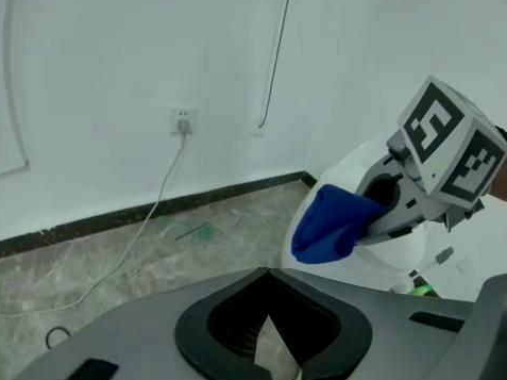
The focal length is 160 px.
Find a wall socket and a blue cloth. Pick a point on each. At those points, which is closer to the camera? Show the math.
Wall socket: pixel (179, 115), depth ≈ 45.5 cm
Blue cloth: pixel (327, 232), depth ≈ 18.1 cm
Comparison: 18.1 < 45.5
Closer to the camera: blue cloth
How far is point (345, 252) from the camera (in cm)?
17.2
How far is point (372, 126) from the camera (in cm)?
81.8
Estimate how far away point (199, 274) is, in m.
0.51
